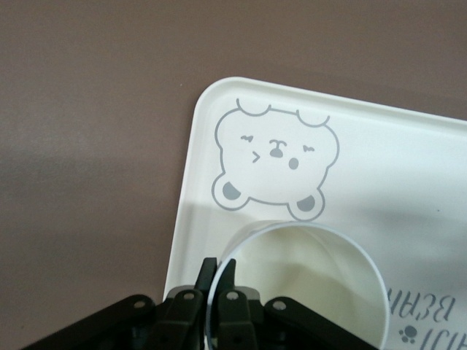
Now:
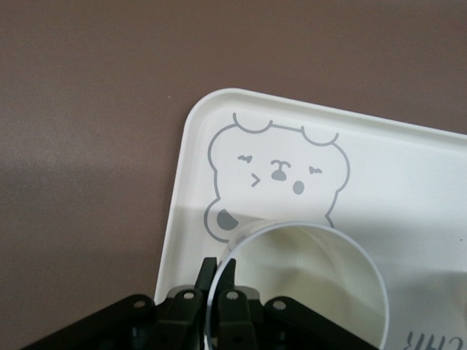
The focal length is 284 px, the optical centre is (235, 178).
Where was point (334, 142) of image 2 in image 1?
[326, 124]
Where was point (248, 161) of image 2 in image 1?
[249, 140]
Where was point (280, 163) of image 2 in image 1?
[277, 142]
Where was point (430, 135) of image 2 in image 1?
[413, 118]
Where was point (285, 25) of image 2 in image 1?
[283, 18]
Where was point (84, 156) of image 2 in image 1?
[109, 136]
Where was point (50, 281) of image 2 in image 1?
[84, 241]
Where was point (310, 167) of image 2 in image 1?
[304, 146]
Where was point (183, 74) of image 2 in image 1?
[193, 65]
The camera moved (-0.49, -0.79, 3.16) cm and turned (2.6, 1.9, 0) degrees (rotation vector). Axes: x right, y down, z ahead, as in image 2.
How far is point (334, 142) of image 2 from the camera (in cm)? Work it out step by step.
Same point in image 1: (326, 124)
Lens distortion: small
With the camera's turn undone = (326, 124) rotated by (-2.6, -1.9, 0) degrees = (315, 138)
Shift in x = 315 − 334 = -19 px
Pixels from centre = 315 − 235 = 80 px
Depth = (focal length × move right − pixels from centre × move ahead) / shift = (284 × (-0.49) − 80 × 3.16) / (-19) = (-139.16 − 252.8) / (-19) = -391.96 / (-19) = 20.6 cm
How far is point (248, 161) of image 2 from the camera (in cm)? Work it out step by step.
Same point in image 1: (249, 140)
Lens distortion: small
With the camera's turn undone = (249, 140) rotated by (-2.6, -1.9, 0) degrees = (240, 153)
Shift in x = 240 − 248 = -8 px, too small to triangulate
Depth ≈ 19.8 cm
